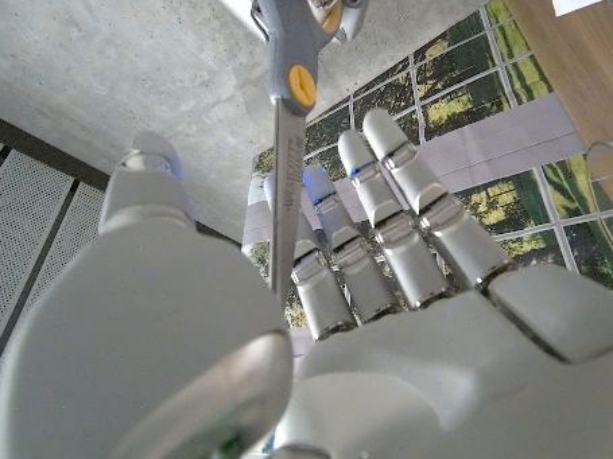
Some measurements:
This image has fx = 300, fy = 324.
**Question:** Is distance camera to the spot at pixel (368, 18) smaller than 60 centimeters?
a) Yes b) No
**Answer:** b

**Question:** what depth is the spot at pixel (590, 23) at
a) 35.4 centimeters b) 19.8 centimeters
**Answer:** a

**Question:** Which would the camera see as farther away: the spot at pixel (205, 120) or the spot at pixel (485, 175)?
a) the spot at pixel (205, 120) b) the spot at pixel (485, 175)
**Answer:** a

